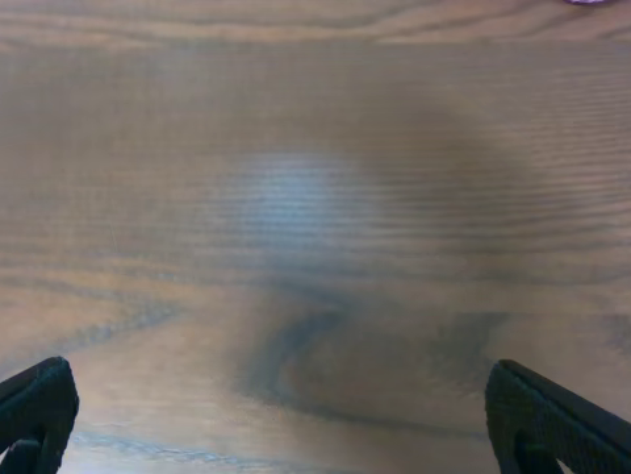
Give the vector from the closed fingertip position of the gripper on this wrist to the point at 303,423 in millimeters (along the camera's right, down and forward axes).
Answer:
(4, 47, 94)

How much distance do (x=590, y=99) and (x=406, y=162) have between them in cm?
12.2

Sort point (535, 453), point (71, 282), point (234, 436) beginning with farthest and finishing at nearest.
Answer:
point (71, 282) → point (234, 436) → point (535, 453)

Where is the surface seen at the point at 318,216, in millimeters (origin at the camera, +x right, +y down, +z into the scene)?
(1, -11, 229)

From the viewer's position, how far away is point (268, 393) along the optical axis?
19.2 centimetres

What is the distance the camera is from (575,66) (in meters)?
0.279

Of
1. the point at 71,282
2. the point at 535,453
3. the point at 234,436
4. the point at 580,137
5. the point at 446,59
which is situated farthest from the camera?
the point at 446,59

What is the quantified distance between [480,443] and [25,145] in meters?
0.288

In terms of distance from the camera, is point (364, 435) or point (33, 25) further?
point (33, 25)

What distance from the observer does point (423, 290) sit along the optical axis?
0.215 metres

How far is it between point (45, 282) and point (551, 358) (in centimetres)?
24.9

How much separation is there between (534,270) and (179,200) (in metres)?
0.187

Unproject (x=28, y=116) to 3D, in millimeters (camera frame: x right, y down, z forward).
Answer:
(-180, -75, 249)

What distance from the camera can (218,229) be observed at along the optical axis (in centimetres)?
22.3

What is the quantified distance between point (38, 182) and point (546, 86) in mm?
308

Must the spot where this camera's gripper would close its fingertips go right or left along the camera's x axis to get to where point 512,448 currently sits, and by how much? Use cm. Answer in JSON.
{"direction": "right", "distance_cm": 4.7}

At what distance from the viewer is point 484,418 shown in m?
0.193

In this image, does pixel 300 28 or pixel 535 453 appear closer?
pixel 535 453

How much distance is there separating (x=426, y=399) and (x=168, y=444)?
0.379 ft

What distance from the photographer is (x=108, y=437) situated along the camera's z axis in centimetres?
18.0

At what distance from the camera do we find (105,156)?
239 millimetres

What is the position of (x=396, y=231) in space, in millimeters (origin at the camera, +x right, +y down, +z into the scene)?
(41, -3, 228)

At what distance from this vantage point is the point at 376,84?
268 millimetres

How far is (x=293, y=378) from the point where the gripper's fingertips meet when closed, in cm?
10.5

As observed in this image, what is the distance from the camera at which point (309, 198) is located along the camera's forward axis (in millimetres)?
234

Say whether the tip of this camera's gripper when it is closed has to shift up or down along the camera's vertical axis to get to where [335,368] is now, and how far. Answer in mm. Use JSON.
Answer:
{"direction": "down", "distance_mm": 26}

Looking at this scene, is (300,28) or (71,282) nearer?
(71,282)
